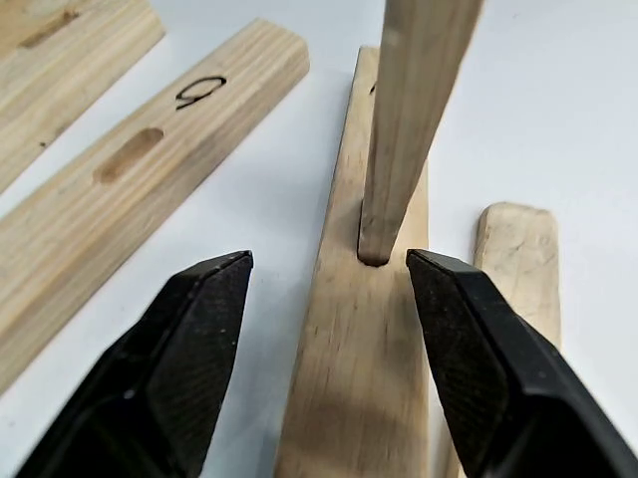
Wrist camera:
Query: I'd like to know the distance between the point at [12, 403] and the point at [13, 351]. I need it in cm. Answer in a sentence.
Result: The vector from the point at [12, 403] to the point at [13, 351] has a length of 1.8 cm.
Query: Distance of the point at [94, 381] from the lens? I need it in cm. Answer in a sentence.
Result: Relative to the camera, the point at [94, 381] sits at a depth of 5.6 cm.
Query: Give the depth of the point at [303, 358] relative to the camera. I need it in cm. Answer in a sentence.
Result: The point at [303, 358] lies at roughly 9.5 cm from the camera.
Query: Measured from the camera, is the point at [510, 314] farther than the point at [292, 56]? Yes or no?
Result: no
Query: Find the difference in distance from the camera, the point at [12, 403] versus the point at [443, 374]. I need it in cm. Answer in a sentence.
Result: The camera's distance to the point at [12, 403] is greater than its distance to the point at [443, 374] by 2.5 cm.
